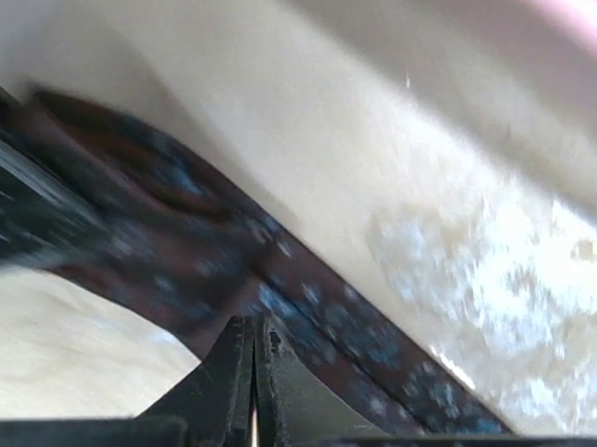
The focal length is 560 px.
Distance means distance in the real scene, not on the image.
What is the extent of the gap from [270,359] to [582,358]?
10.2 cm

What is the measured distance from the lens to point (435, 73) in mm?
152

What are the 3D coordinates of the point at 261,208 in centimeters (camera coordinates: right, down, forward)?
(-1.1, -0.4, 16.4)

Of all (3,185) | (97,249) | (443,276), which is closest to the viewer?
(3,185)

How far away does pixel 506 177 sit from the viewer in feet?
0.512

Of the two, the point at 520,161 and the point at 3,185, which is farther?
the point at 520,161

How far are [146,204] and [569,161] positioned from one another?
11.2 cm

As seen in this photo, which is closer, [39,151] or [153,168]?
[39,151]

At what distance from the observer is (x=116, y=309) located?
0.573ft

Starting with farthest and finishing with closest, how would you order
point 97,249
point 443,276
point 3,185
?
1. point 443,276
2. point 97,249
3. point 3,185

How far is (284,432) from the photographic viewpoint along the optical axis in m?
0.076

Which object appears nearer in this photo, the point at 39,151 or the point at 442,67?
the point at 39,151

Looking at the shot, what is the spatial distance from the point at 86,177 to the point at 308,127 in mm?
62

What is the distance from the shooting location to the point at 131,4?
0.510 ft

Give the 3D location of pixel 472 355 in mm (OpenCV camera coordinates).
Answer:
(51, 39, 167)

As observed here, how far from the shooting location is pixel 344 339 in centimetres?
16.7

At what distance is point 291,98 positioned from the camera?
157 millimetres

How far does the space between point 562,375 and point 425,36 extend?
104 millimetres

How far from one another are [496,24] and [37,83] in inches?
5.03

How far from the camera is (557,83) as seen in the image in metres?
0.150

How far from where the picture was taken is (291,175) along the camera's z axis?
161 mm

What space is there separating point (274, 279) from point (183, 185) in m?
0.038

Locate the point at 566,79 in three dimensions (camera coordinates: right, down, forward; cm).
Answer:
(6.8, -3.7, 15.0)
